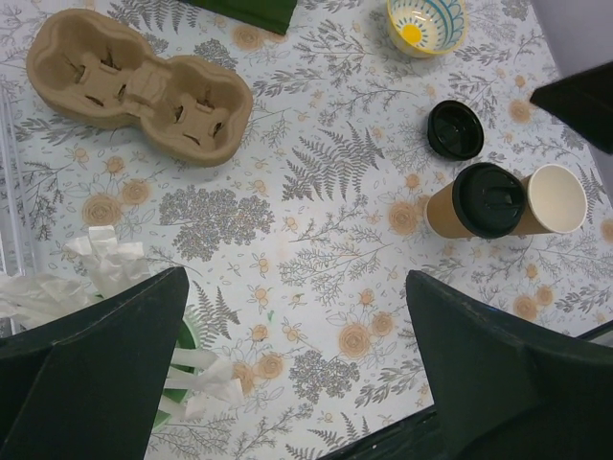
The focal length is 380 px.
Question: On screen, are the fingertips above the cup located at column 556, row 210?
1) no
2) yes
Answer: 1

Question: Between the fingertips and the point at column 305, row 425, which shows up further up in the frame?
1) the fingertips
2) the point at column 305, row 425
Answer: 1

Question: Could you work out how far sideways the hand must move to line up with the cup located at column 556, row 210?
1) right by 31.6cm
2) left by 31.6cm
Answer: 1

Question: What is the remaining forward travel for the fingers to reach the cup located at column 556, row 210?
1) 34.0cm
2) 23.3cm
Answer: 2

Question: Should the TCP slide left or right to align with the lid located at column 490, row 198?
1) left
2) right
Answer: 2

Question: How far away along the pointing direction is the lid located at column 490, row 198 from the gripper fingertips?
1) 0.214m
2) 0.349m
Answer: 1

